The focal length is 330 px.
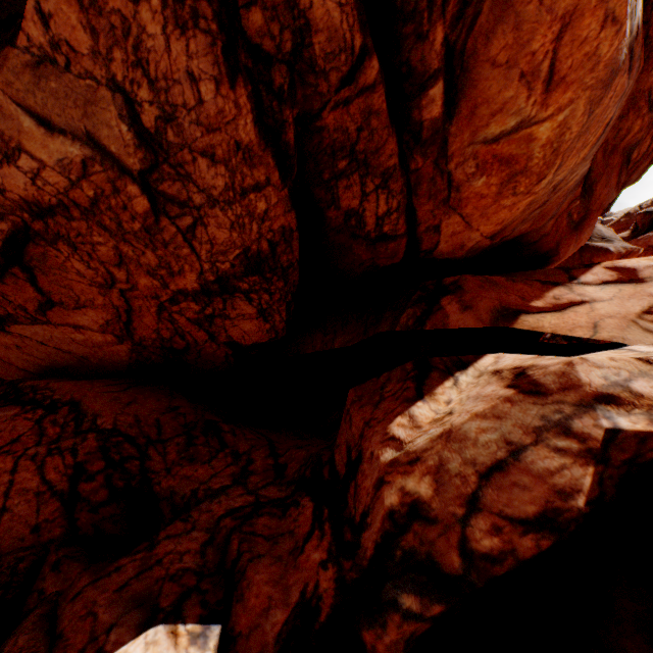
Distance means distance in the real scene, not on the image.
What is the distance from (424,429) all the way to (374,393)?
111 cm

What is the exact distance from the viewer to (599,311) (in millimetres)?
5793

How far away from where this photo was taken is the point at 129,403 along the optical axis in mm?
7285

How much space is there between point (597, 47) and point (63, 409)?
1120 centimetres

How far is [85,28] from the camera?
4918 mm

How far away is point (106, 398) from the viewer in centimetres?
725

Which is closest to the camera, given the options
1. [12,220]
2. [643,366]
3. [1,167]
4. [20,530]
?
[643,366]

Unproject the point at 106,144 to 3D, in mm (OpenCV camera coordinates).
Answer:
(-3809, -3155, 5656)

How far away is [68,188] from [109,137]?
1.17 meters

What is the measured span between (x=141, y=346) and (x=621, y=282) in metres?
10.6

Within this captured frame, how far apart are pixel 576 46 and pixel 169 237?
731 centimetres

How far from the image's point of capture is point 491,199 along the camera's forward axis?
21.3 feet

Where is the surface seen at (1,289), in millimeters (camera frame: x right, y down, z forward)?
(-7119, -816, 7152)

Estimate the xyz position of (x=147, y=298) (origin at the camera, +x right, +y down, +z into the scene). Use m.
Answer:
(-4.02, -0.63, 7.34)

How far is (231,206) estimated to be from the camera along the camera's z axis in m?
6.02

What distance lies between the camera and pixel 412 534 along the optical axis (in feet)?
11.8

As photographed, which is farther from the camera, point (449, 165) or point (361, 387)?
point (449, 165)

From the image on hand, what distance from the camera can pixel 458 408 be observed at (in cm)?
431

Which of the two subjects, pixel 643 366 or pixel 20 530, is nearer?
pixel 643 366

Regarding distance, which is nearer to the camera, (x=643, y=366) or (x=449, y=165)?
(x=643, y=366)

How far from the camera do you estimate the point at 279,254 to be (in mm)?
6754

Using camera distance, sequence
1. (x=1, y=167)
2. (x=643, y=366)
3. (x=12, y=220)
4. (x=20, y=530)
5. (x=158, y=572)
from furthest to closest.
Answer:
(x=12, y=220), (x=1, y=167), (x=20, y=530), (x=158, y=572), (x=643, y=366)

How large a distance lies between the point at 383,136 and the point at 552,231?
516 cm
